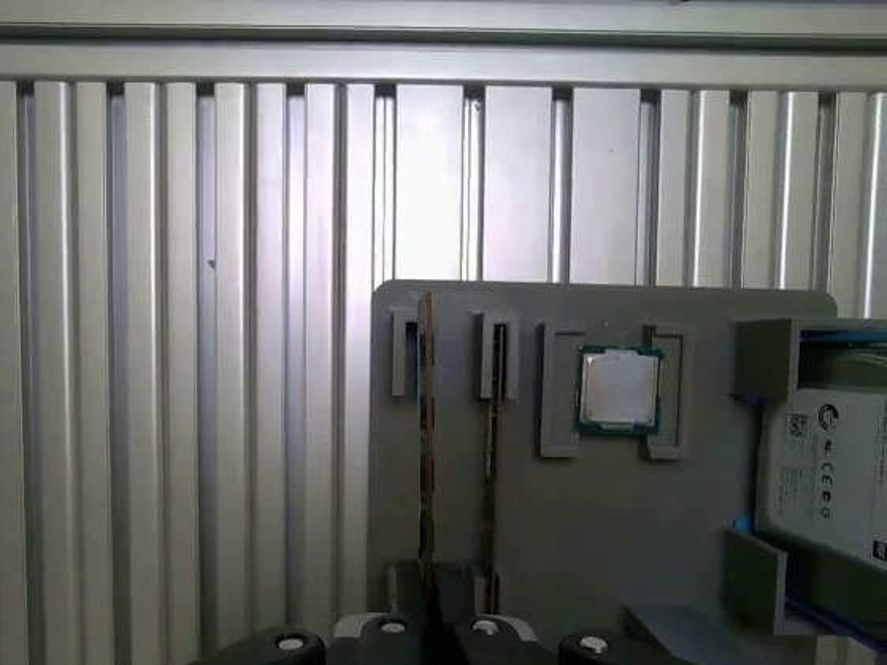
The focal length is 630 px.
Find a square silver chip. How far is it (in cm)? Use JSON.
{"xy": [618, 376], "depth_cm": 26.5}
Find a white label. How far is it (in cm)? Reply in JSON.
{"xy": [829, 464], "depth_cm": 23.4}
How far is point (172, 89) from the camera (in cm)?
27.5
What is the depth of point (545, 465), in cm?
27.9
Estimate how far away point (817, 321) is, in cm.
23.9
